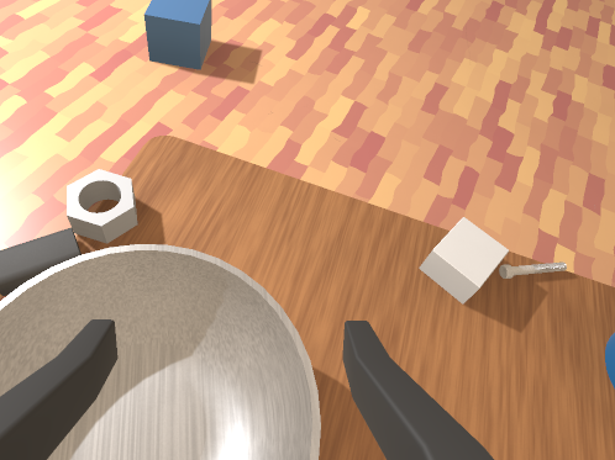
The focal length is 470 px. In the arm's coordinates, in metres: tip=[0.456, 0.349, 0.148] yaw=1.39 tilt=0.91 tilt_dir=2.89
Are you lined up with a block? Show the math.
Block: pixel (463, 260)
Going straight down, the gripper lands at: (222, 412)
Error right in the picture ~ 0.117 m
Error up in the picture ~ 0.072 m
Picture right, in the arm's axes = (cos(yaw), sin(yaw)) = (cos(1.39), sin(1.39)) = (0.180, 0.984)
Picture up, in the arm's axes = (-sin(yaw), cos(yaw)) = (-0.984, 0.180)
Move = error right * picture right + error up * picture up = 0.117 * (0.180, 0.984) + 0.072 * (-0.984, 0.180) = (-0.050, 0.128) m
Target = tip + move = (0.456, 0.349) + (-0.050, 0.128) = (0.406, 0.477) m
Length of the move = sqrt((-0.050)**2 + 0.128**2) = 0.137 m
Lined up (within 0.02 m)? 0.137 >= 0.02, so no
